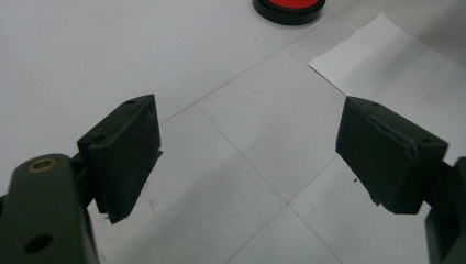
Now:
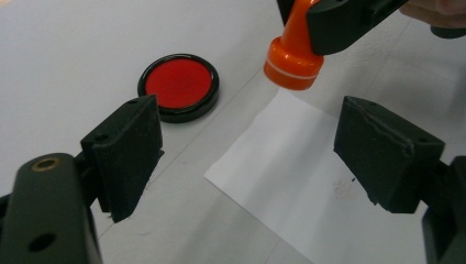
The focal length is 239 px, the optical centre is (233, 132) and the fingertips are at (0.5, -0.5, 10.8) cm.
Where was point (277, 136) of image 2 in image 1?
[373, 48]
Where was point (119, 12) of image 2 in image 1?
out of view
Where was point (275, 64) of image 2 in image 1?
out of view
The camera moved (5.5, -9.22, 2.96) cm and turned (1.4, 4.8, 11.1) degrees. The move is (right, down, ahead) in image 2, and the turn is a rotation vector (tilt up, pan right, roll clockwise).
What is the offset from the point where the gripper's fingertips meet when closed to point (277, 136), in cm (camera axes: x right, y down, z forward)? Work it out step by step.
Match in image 1: (373, 48)
Lens distortion: small
Without the rotation = (373, 48) rotated by (-1.4, -4.8, -11.1) degrees = (329, 36)
Disparity in y = 36 - 136 = -100 px
Pixels from centre = 36 - 132 = -96 px
Depth = (focal length · move down - pixels from centre · move ahead) / disparity = (239 · (-9.22) - (-96) · 2.96) / (-100) = (-2203.58 - (-284.16)) / (-100) = -1919.42 / (-100) = 19.2 cm
Right of the camera = (x - centre x) · depth / focal length = (277 - 233) · 19.2 / 239 = 3.5 cm
Down from the camera = (y - centre y) · depth / focal length = (136 - 132) · 19.2 / 239 = 0.3 cm
From the fingertips = (right, down, depth) - fingertips = (3.5, 0.3, 19.2) - (0.5, -0.5, 10.8) = (3.0, 0.8, 8.4) cm
Would closing now pinch that exact spot? no
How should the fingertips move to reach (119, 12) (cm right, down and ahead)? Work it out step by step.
Match in image 1: out of view, so can't triangulate
Depth by eye ≈ 27.3 cm
Right of the camera = (x - centre x) · depth / focal length = (119 - 233) · 27.3 / 239 = -13.0 cm
Down from the camera = (y - centre y) · depth / focal length = (12 - 132) · 27.3 / 239 = -13.7 cm
From the fingertips = (right, down, depth) - fingertips = (-13.0, -13.7, 27.3) - (0.5, -0.5, 10.8) = (-13.5, -13.2, 16.5) cm
Would closing now pinch that exact spot? no
